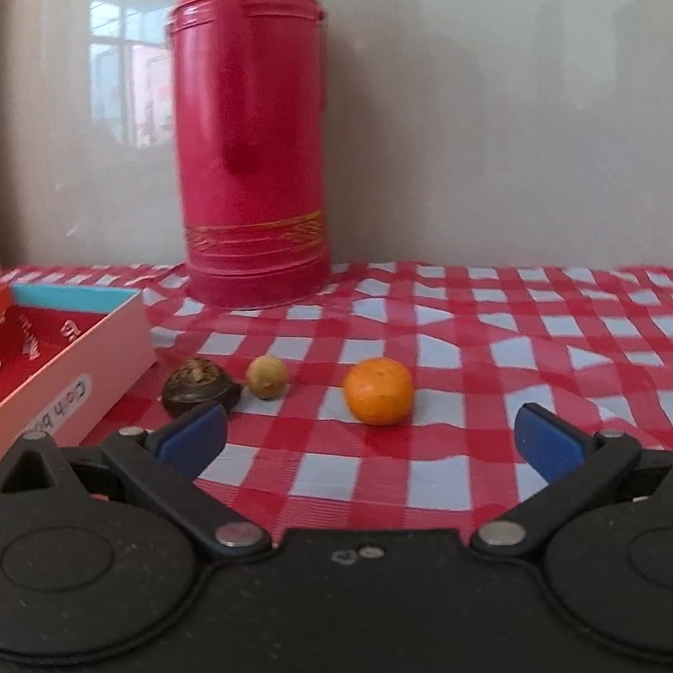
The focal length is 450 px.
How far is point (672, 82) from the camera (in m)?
0.40
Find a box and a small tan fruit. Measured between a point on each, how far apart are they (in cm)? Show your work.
Box: pixel (32, 355), depth ≈ 30.2 cm
Small tan fruit: pixel (268, 374), depth ≈ 26.3 cm
Difference in the image plane ≈ 23.2 cm
Depth difference = 30.2 - 26.3 = 3.9 cm
Straight-line distance = √(difference in the image plane² + depth difference²) = √(23.2² + 3.9²) = 23.5 cm
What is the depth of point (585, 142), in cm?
44.5
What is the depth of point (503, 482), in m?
0.20
